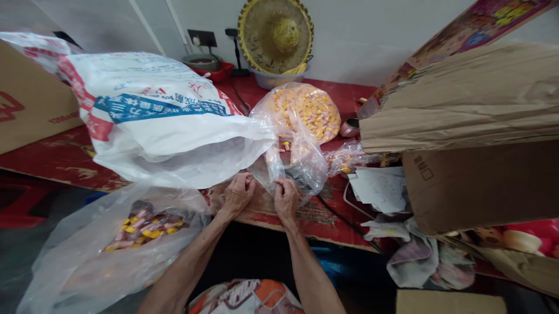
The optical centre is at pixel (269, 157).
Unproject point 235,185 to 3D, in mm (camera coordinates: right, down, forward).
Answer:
(-90, 97, 359)

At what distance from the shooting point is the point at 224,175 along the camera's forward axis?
448 mm

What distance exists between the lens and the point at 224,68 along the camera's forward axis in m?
0.833

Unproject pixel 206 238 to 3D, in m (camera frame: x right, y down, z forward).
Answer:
(-0.142, 0.238, 0.303)

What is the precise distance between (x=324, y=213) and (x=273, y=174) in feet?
0.684

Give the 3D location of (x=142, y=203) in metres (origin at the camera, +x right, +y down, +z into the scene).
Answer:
(-0.404, 0.190, 0.429)

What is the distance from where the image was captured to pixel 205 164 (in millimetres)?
478

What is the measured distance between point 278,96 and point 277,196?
22.90 inches

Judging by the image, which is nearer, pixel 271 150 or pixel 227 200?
pixel 227 200

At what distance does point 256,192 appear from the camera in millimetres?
426

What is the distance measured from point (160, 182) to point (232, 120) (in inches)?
11.59

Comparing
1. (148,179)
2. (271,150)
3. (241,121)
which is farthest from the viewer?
(271,150)

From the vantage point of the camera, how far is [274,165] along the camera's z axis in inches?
18.02

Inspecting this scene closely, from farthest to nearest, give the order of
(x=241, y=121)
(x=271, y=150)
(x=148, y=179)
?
1. (x=271, y=150)
2. (x=241, y=121)
3. (x=148, y=179)

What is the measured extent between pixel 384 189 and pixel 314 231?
0.820ft

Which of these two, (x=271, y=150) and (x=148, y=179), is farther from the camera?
(x=271, y=150)

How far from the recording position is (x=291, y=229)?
32.5cm

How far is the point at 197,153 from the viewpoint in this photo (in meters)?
0.507

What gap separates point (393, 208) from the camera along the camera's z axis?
1.166 ft

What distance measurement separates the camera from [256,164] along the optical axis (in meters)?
0.491

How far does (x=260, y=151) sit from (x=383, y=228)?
42.5 centimetres

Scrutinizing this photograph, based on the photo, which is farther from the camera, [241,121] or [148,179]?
[241,121]

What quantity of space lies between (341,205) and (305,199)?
4.51 inches
